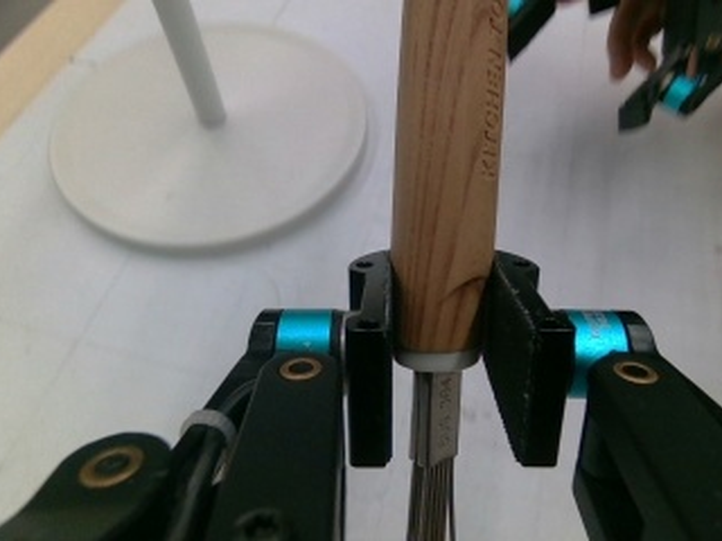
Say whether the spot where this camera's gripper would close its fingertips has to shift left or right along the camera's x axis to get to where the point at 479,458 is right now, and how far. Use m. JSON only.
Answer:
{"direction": "right", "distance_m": 0.042}

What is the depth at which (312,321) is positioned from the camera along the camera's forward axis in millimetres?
88

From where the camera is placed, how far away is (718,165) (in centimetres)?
33.5

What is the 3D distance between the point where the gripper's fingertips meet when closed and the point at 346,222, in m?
0.204

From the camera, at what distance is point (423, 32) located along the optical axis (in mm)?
87

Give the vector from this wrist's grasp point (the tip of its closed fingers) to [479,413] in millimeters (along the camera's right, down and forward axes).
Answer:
(44, 66, 137)

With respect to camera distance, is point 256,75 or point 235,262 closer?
point 235,262

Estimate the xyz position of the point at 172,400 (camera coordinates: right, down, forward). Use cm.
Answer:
(-9.5, 6.6, 25.4)

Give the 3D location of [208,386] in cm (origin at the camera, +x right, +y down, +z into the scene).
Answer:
(-7.8, 6.0, 25.7)

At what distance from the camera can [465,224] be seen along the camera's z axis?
0.303 feet

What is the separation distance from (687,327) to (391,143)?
22.1 centimetres

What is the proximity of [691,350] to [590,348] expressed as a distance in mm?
246

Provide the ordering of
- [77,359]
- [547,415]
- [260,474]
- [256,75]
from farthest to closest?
[256,75] > [77,359] > [547,415] > [260,474]

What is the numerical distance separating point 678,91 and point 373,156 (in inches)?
7.21

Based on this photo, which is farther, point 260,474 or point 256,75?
point 256,75

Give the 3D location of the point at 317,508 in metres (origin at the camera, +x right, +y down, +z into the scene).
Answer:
(-0.004, 0.023, 0.048)

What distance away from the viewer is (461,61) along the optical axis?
3.38 inches

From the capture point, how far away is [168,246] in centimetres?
29.0

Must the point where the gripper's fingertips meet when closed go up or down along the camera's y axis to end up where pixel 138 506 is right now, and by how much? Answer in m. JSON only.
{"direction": "down", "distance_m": 0.017}

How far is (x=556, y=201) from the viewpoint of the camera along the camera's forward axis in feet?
1.049

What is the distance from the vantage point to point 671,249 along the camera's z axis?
0.301 meters

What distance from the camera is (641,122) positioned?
0.228 m

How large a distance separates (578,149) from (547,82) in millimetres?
73

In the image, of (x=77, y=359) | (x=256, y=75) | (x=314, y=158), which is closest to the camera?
(x=77, y=359)

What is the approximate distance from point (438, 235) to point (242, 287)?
0.694 ft

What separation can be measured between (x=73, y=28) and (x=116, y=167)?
0.198 meters

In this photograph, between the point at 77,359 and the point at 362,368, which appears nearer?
the point at 362,368
